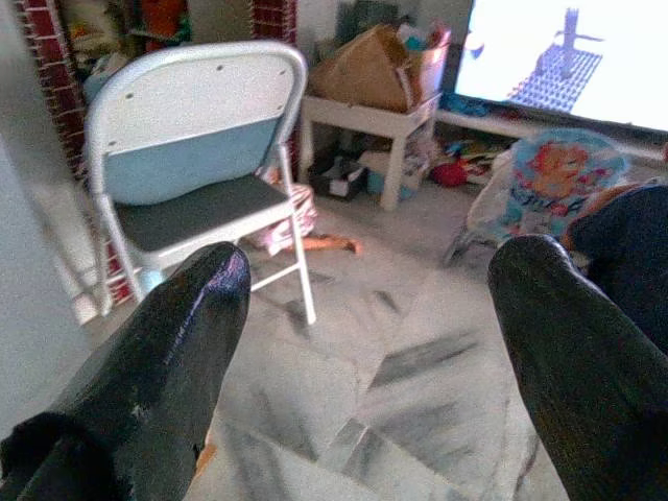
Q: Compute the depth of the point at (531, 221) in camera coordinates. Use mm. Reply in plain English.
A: From where the picture was taken, the point at (531, 221) is about 1413 mm away.
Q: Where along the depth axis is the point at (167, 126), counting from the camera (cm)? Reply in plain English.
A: The distance from the camera to the point at (167, 126) is 71.3 cm.
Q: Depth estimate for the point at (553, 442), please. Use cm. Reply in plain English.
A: The distance from the camera to the point at (553, 442) is 7.7 cm.
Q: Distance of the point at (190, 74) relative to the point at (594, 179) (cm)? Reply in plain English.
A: Between the point at (594, 179) and the point at (190, 74), the distance is 135.9 cm.
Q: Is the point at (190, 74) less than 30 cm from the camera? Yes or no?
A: No
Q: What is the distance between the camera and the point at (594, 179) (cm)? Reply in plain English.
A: The distance from the camera to the point at (594, 179) is 143.4 cm.
